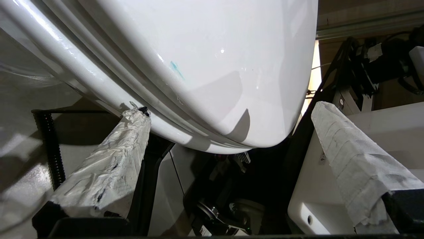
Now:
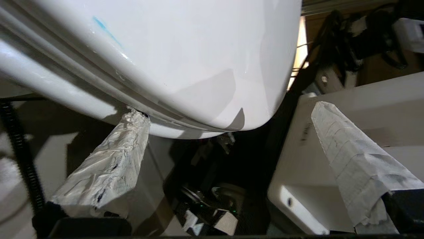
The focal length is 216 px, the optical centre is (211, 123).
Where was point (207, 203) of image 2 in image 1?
[221, 219]
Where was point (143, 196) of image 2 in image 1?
[164, 207]
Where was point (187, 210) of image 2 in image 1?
[202, 226]
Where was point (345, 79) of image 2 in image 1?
[362, 102]
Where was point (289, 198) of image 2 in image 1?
[309, 216]
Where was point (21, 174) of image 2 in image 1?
[51, 181]
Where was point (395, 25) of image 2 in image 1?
[411, 53]
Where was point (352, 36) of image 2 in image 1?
[369, 61]
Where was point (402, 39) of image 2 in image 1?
[418, 66]
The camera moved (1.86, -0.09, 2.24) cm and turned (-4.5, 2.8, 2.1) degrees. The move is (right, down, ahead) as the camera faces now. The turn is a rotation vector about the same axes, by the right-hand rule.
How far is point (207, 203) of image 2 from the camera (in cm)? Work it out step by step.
In image 1: (221, 219)
Lens distortion: small
Corrected for the turn = (221, 219) rotated by (4.5, -2.8, -2.1) degrees = (213, 199)
Parallax in x = 213 - 207 = 6 px, too small to triangulate
Estimated depth ≈ 52.9 cm
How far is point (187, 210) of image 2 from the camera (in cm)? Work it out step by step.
In image 1: (202, 226)
Lens distortion: small
Corrected for the turn = (202, 226) rotated by (4.5, -2.8, -2.1) degrees = (195, 207)
Parallax in x = 195 - 187 = 8 px, too small to triangulate
Estimated depth ≈ 48.4 cm
